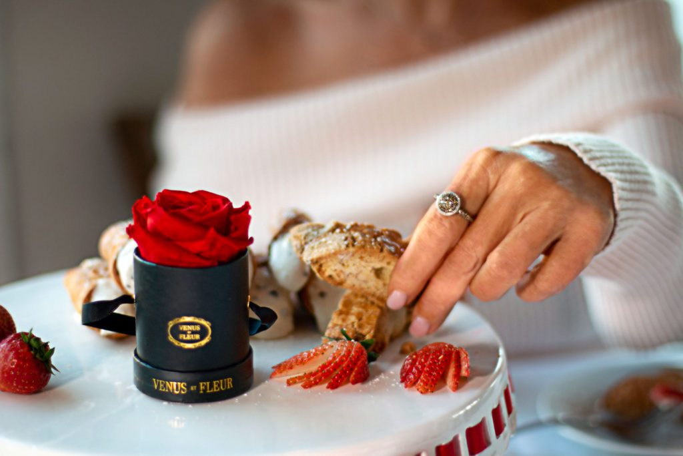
depth at the black cylindrical flower box at x=189, y=330 (mm) = 571
the cream filled pastry at x=94, y=288 camera range (mm) = 667
real distance the sliced strawberry at x=329, y=364 to the black ribbon at x=127, y=322 (mm) = 118
the black ribbon at x=127, y=322 depth (mm) = 615
depth reading for the sliced strawberry at x=329, y=364 (mm) = 602
Euclidean distance the cream filled pastry at x=94, y=288 to the black cylindrical flower box at x=189, y=330 (mm) = 121
range to the spot at x=469, y=390 (mm) = 591
